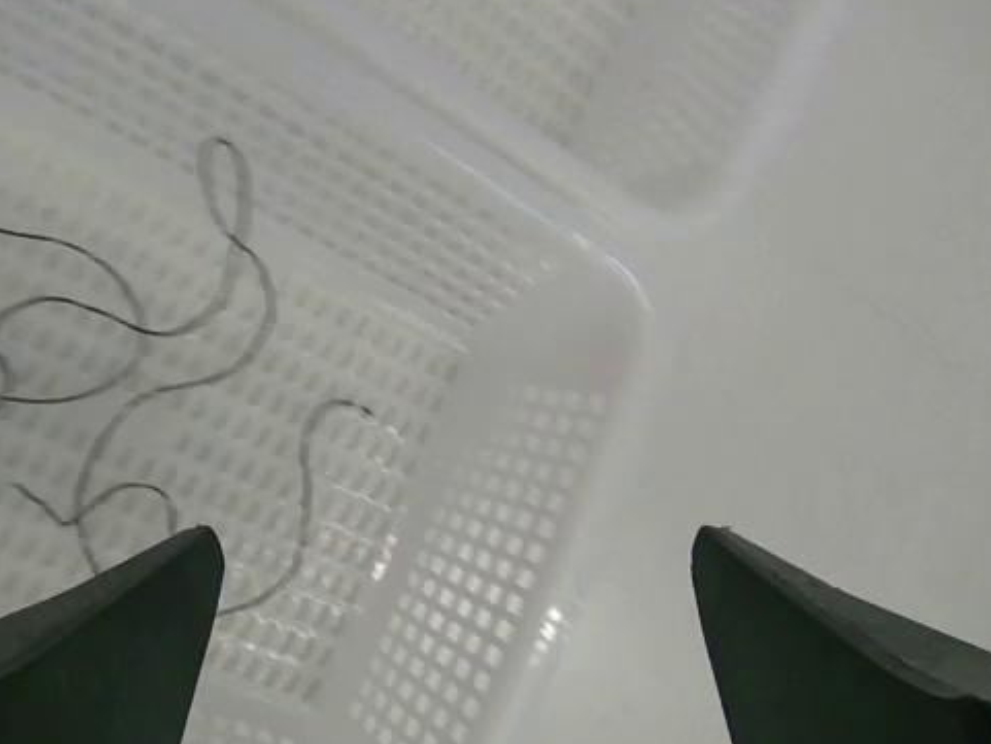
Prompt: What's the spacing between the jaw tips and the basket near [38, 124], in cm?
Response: about 27.8 cm

